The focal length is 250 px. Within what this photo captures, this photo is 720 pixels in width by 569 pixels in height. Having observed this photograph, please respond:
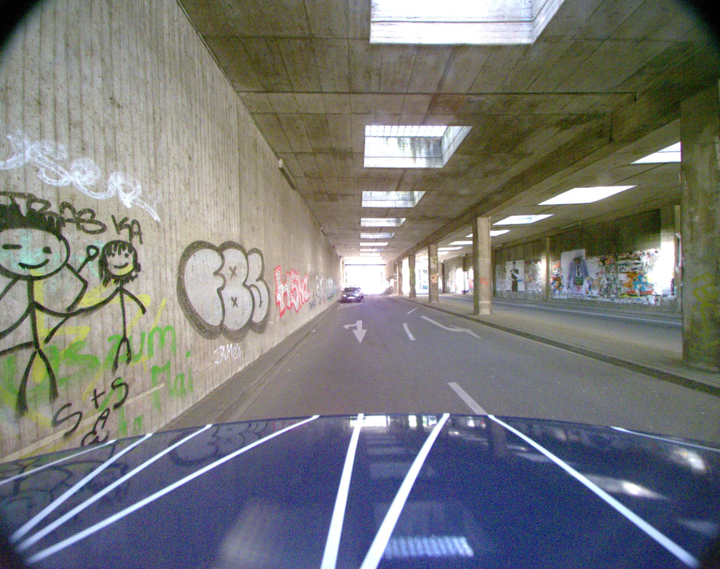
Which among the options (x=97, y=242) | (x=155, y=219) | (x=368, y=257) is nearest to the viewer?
(x=97, y=242)

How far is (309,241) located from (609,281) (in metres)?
15.8

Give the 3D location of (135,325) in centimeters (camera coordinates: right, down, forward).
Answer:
(-216, 36, 242)

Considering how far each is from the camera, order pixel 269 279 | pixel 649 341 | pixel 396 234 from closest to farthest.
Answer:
pixel 269 279
pixel 649 341
pixel 396 234

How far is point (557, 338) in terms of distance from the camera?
6602mm

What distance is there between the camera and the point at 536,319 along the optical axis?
35.2ft

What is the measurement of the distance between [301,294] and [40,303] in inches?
302

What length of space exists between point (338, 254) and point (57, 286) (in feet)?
84.7

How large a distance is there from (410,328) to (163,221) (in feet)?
26.4

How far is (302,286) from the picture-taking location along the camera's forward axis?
959 centimetres

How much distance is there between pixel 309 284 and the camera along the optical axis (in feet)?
36.0

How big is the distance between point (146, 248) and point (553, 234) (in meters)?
21.2

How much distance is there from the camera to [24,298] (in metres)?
1.60

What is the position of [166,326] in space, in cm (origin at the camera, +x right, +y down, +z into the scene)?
(-215, 43, 280)

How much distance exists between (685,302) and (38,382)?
24.2ft

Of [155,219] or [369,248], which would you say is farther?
[369,248]

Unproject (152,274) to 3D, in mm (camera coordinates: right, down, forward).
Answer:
(-2176, -131, 2629)

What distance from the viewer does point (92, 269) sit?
204 cm

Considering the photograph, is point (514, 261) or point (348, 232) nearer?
point (348, 232)

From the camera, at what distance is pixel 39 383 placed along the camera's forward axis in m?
1.68

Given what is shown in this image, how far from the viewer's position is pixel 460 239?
18804 millimetres

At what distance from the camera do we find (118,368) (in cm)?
223

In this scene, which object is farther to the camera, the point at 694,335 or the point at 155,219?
the point at 694,335
